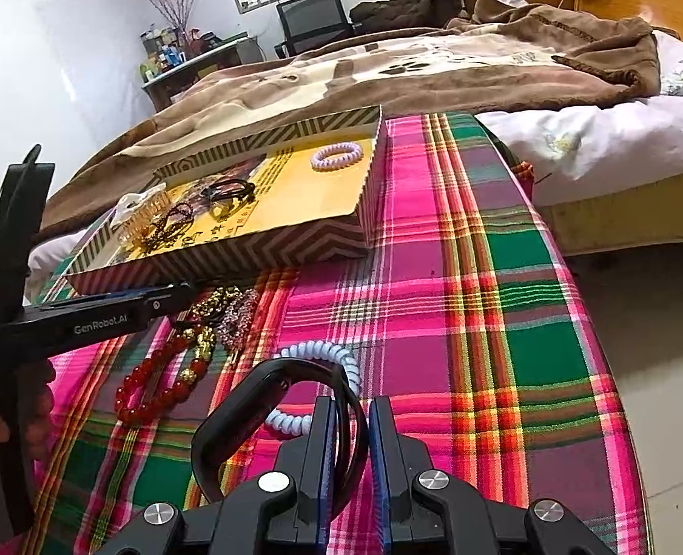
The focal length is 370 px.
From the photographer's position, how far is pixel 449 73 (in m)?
0.75

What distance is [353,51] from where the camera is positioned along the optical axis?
140.5 cm

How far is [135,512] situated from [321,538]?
15.6cm

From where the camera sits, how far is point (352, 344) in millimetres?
197

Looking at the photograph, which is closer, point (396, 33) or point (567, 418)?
point (567, 418)

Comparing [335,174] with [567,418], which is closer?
[567,418]

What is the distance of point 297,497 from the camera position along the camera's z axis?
7.0 centimetres

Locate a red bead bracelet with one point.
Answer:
[157,382]

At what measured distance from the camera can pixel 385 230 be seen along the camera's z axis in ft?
0.87

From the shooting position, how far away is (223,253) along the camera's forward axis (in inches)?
10.30

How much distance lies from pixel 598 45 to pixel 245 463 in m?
1.18

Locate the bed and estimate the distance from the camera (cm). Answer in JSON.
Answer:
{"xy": [472, 67], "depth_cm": 78.8}

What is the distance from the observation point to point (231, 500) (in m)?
0.07

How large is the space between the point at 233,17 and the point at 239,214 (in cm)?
268.1

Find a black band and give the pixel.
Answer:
[254, 412]

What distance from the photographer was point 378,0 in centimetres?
203.1

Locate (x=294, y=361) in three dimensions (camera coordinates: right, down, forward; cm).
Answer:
(-1.6, 2.9, 12.7)

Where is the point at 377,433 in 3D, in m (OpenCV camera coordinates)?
(0.010, 0.042, 0.094)

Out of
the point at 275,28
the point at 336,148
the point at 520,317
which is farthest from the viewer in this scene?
the point at 275,28

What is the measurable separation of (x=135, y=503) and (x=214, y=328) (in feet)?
0.41
